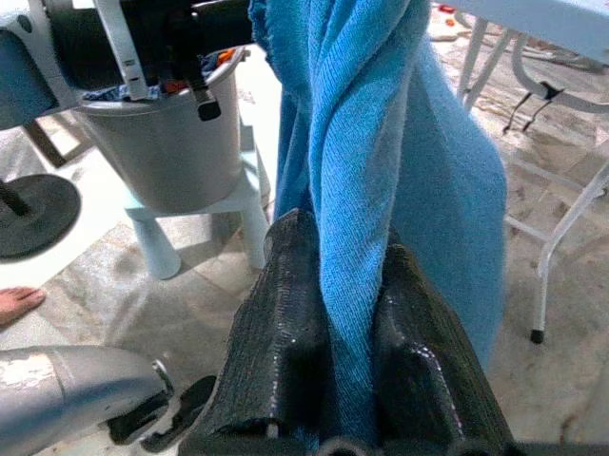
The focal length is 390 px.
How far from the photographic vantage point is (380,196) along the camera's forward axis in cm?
6.6

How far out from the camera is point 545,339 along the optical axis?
3.000 ft

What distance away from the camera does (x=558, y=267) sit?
101.0 cm

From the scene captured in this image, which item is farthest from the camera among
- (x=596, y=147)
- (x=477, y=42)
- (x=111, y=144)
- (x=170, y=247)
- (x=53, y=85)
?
(x=596, y=147)

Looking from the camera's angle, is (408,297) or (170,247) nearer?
(408,297)

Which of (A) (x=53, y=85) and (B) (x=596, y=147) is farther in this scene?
(B) (x=596, y=147)

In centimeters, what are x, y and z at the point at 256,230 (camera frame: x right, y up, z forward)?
(-11.1, -1.6, 92.1)

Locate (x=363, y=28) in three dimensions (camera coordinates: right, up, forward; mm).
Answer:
(10, 34, 67)

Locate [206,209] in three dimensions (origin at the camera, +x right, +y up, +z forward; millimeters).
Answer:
(-204, 30, 814)

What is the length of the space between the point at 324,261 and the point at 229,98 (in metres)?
0.633

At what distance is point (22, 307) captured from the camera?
3.094ft

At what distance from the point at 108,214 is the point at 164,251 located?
298 millimetres

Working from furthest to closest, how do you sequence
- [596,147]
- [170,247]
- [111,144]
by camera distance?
1. [596,147]
2. [170,247]
3. [111,144]

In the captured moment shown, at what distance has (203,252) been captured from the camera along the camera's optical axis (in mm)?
1035

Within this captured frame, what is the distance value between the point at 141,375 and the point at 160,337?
52.9cm

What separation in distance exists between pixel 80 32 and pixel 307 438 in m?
0.227

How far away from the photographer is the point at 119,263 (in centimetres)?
102.3

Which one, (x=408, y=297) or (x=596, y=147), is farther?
(x=596, y=147)

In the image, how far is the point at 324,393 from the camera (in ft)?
0.200

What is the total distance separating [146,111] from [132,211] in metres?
0.344

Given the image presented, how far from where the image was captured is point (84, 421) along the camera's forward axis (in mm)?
356

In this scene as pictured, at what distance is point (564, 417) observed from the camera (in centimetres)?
83.7

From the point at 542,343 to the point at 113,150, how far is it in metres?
0.997
